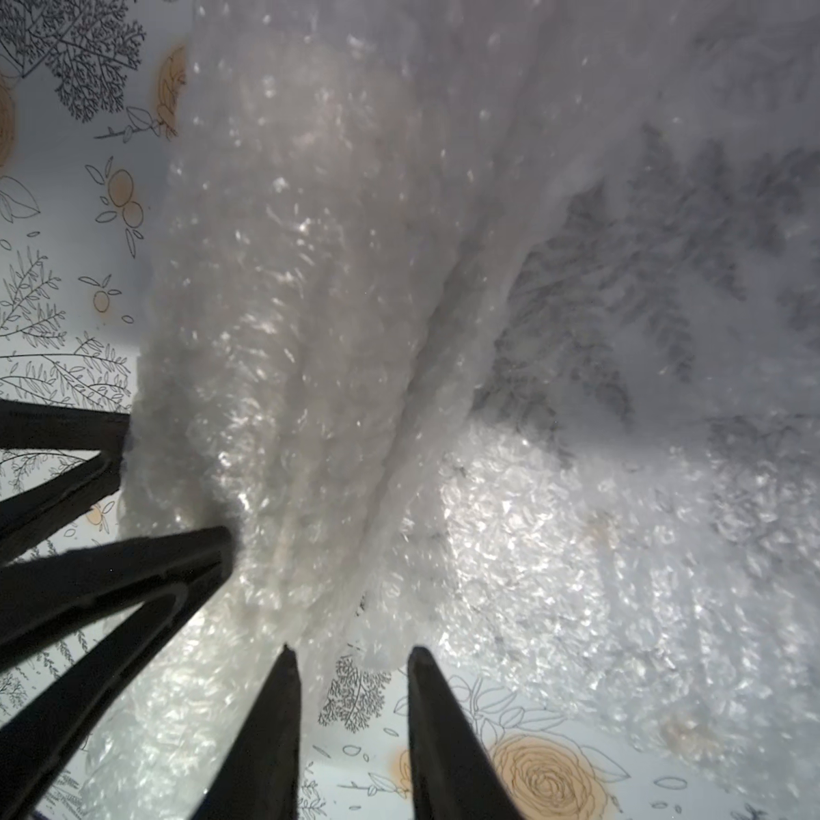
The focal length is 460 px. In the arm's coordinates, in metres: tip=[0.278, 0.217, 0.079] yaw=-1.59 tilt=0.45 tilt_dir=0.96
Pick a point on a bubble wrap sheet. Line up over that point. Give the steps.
Bubble wrap sheet: pixel (694, 534)
Spot straight below the gripper: (425, 531)
Error right in the picture: about 0.075 m
Error up in the picture: about 0.013 m
Picture right, in the arm's axes = (cos(yaw), sin(yaw)) = (cos(-1.59), sin(-1.59)) = (-0.019, -1.000)
Picture up, in the arm's axes = (-sin(yaw), cos(yaw)) = (1.000, -0.019)
Move = error right * picture right + error up * picture up = 0.075 * (-0.019, -1.000) + 0.013 * (1.000, -0.019) = (0.012, -0.075) m
Target = tip + move = (0.278, 0.217) + (0.012, -0.075) = (0.290, 0.142) m
Length of the move = sqrt(0.012^2 + (-0.075)^2) = 0.076 m
Already lined up (within 0.02 m)? 0.076 >= 0.02, so no
